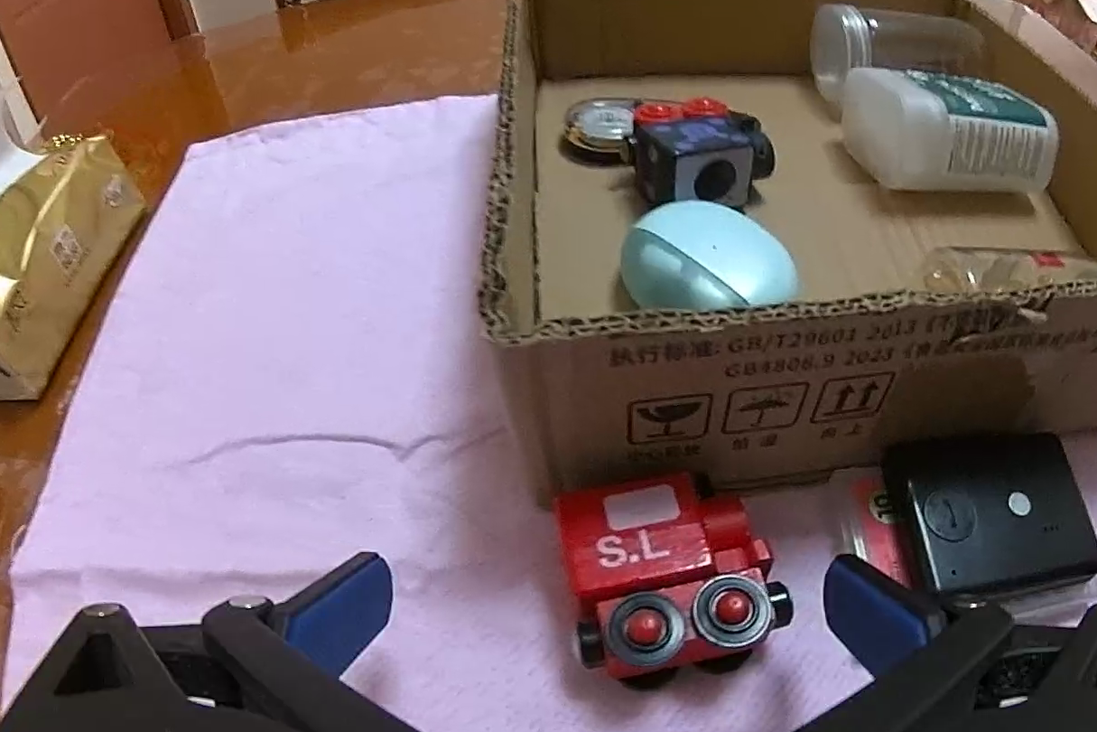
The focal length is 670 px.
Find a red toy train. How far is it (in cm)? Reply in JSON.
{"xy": [668, 569], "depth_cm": 15.4}
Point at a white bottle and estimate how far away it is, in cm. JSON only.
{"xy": [919, 129], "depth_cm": 22.4}
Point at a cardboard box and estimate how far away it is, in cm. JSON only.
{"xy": [804, 390], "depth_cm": 15.7}
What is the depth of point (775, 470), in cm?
18.7
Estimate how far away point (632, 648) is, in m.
0.14
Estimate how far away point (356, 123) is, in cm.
32.7
